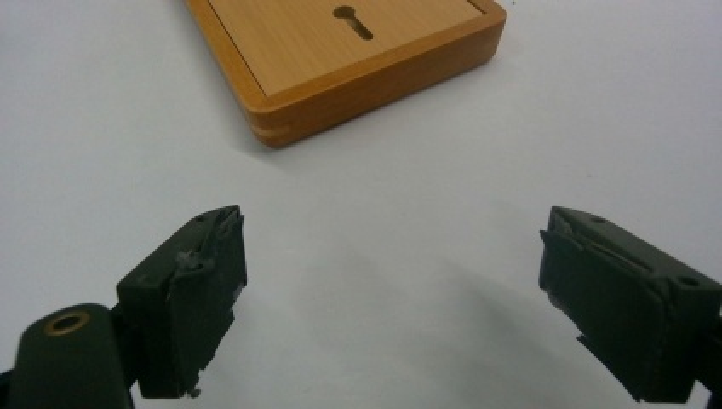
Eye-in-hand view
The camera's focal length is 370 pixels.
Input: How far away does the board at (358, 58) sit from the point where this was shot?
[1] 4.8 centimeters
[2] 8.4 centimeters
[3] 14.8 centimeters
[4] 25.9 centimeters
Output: [3]
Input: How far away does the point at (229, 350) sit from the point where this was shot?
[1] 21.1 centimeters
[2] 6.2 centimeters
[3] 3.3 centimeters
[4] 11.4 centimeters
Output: [4]
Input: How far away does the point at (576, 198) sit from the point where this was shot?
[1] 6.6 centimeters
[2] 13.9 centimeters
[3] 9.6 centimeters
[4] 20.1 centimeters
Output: [2]
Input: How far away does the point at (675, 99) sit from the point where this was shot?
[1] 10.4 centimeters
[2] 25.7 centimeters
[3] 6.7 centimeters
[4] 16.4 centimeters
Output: [4]
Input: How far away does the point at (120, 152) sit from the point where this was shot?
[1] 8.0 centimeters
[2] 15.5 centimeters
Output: [2]
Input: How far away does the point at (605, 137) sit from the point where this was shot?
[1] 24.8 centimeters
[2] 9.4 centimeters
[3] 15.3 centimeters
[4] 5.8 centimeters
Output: [3]
